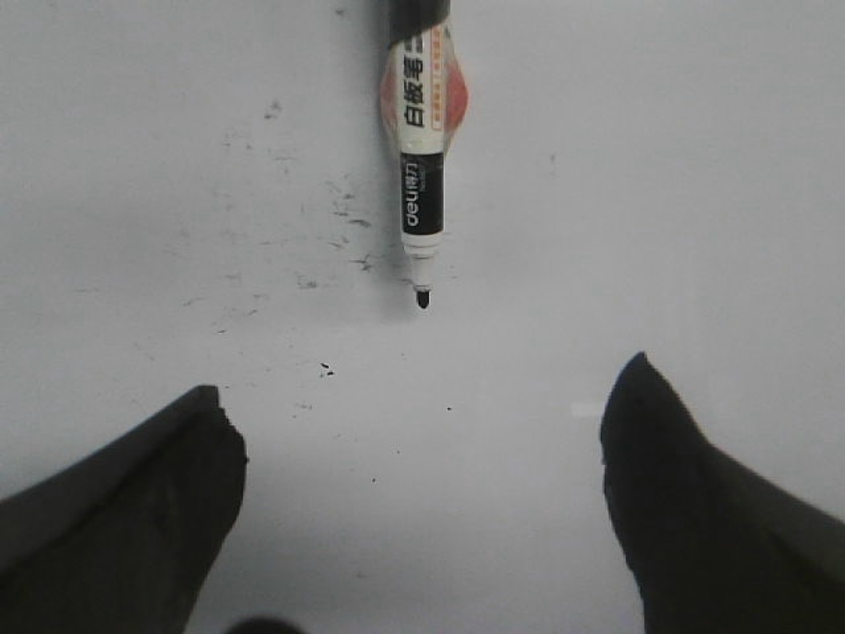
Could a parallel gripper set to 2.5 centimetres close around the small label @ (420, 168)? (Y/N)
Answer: Y
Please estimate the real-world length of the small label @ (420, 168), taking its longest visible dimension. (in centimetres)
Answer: 2.7
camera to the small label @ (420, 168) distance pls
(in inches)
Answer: 8.4
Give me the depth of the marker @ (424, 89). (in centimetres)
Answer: 20.5
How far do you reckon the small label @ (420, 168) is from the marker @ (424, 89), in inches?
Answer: 1.0
